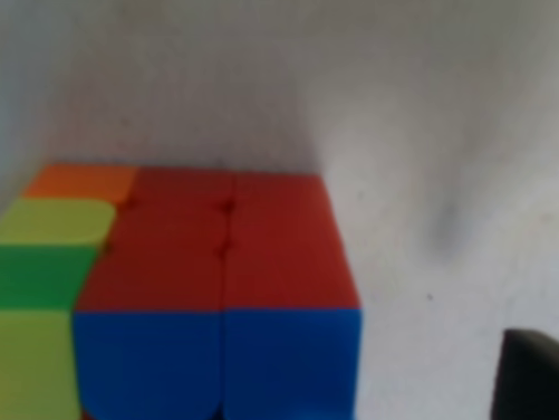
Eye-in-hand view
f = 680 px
What's the depth to the surface at (410, 189), in m? Answer in a sentence.

The range from the camera to the surface at (410, 189) is 0.149 m.

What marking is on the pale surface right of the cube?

There is a small dark speck on it, along with a blurry grey smudge.

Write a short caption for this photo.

A colorful puzzle cube sits on a pale surface, seen up close.

Depth to the spot at (211, 322), please. (in m) Answer in a sentence.

The spot at (211, 322) is at a depth of 0.093 m.

Which object has the greater depth, the surface at (317, 47) or the surface at (92, 308)? Answer in a sentence.

Checking the surface at (317, 47) against the surface at (92, 308), the farther from the camera turns out to be the surface at (317, 47).

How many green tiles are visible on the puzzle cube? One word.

One

